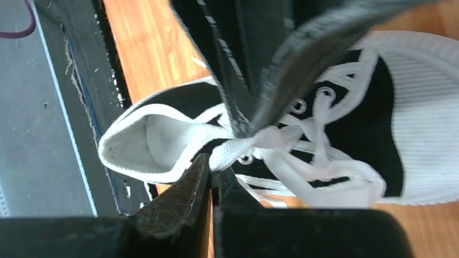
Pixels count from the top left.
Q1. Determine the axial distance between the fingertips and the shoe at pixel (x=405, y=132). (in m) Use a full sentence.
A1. In the gripper's forward direction, the gap from the tips to the shoe at pixel (x=405, y=132) measures 0.009m.

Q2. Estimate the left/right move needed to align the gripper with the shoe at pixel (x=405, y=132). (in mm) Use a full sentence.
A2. The lateral shift required before the jaws line up with the shoe at pixel (x=405, y=132) is 91mm to the right.

